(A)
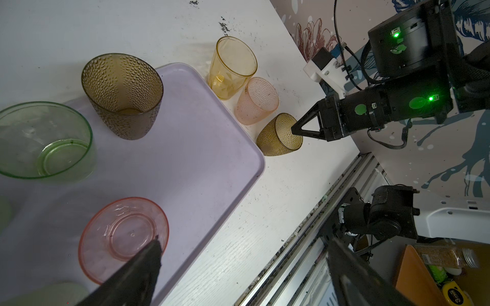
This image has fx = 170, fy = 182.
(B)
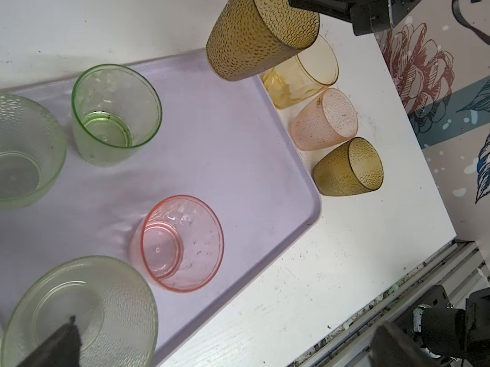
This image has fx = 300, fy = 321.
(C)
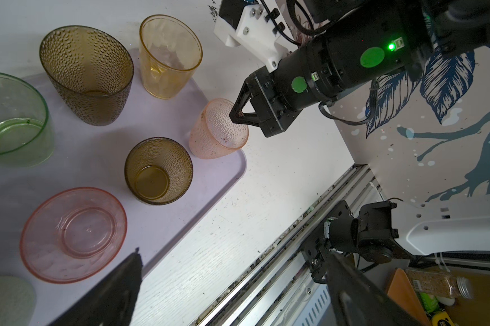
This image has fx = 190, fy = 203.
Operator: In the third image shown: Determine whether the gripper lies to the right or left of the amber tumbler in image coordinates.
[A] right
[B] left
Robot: [A] right
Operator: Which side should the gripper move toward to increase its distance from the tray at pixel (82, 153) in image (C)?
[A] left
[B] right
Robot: [B] right
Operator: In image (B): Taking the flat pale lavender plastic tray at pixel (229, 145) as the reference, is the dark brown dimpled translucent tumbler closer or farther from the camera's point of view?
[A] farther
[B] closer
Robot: [B] closer
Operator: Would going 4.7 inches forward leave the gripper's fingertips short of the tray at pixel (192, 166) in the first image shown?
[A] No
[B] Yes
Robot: [B] Yes
